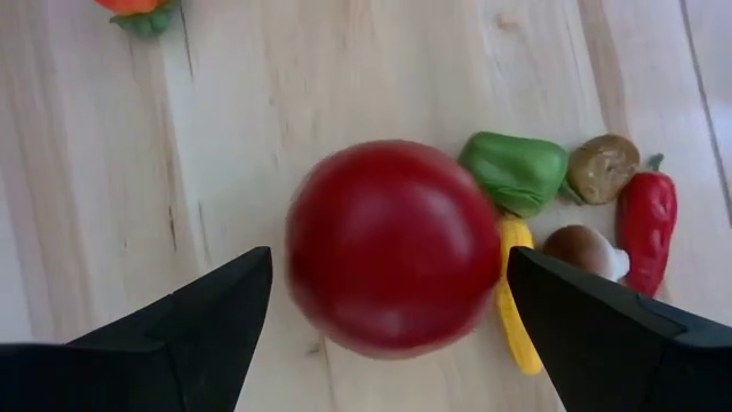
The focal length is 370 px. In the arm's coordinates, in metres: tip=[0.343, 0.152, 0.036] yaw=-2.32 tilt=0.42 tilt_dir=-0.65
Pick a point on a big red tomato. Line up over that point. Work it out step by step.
Big red tomato: at (389, 247)
Going straight down, the gripper lands at: (399, 265)
Offset right in the image ≈ -0.003 m
Offset up in the image ≈ 0.006 m
Image right, in the arm's axes = (cos(yaw), sin(yaw)) = (cos(-2.32), sin(-2.32)) = (-0.681, -0.732)
Image up, in the arm's axes = (-sin(yaw), cos(yaw)) = (0.732, -0.681)
Move = offset right * image right + offset up * image up = -0.003 * (-0.681, -0.732) + 0.006 * (0.732, -0.681) = (0.006, -0.002) m
Goal = tip + move = (0.343, 0.152) + (0.006, -0.002) = (0.349, 0.150) m
Length of the move = sqrt(0.006^2 + (-0.002)^2) = 0.006 m
Lined up already (within 0.02 m)? 0.006 < 0.02, so yes
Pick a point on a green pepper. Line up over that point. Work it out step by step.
Green pepper: at (516, 169)
Going straight down, the gripper lands at: (399, 265)
Offset right in the image ≈ 0.042 m
Offset up in the image ≈ 0.032 m
Image right, in the arm's axes = (cos(yaw), sin(yaw)) = (cos(-2.32), sin(-2.32)) = (-0.681, -0.732)
Image up, in the arm's axes = (-sin(yaw), cos(yaw)) = (0.732, -0.681)
Move = offset right * image right + offset up * image up = 0.042 * (-0.681, -0.732) + 0.032 * (0.732, -0.681) = (-0.005, -0.053) m
Goal = tip + move = (0.343, 0.152) + (-0.005, -0.053) = (0.338, 0.099) m
Length of the move = sqrt((-0.005)^2 + (-0.053)^2) = 0.053 m
Lined up already (within 0.02 m)? 0.053 >= 0.02, so no
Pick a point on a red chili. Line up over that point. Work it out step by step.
Red chili: at (647, 229)
Going straight down, the gripper lands at: (399, 265)
Offset right in the image ≈ 0.097 m
Offset up in the image ≈ 0.011 m
Image right, in the arm's axes = (cos(yaw), sin(yaw)) = (cos(-2.32), sin(-2.32)) = (-0.681, -0.732)
Image up, in the arm's axes = (-sin(yaw), cos(yaw)) = (0.732, -0.681)
Move = offset right * image right + offset up * image up = 0.097 * (-0.681, -0.732) + 0.011 * (0.732, -0.681) = (-0.058, -0.078) m
Goal = tip + move = (0.343, 0.152) + (-0.058, -0.078) = (0.285, 0.074) m
Length of the move = sqrt((-0.058)^2 + (-0.078)^2) = 0.097 m
Lined up already (within 0.02 m)? 0.097 >= 0.02, so no
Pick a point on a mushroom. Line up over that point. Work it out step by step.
Mushroom: at (582, 247)
Going straight down, the gripper lands at: (399, 265)
Offset right in the image ≈ 0.068 m
Offset up in the image ≈ 0.005 m
Image right, in the arm's axes = (cos(yaw), sin(yaw)) = (cos(-2.32), sin(-2.32)) = (-0.681, -0.732)
Image up, in the arm's axes = (-sin(yaw), cos(yaw)) = (0.732, -0.681)
Move = offset right * image right + offset up * image up = 0.068 * (-0.681, -0.732) + 0.005 * (0.732, -0.681) = (-0.043, -0.053) m
Goal = tip + move = (0.343, 0.152) + (-0.043, -0.053) = (0.300, 0.099) m
Length of the move = sqrt((-0.043)^2 + (-0.053)^2) = 0.068 m
Lined up already (within 0.02 m)? 0.068 >= 0.02, so no
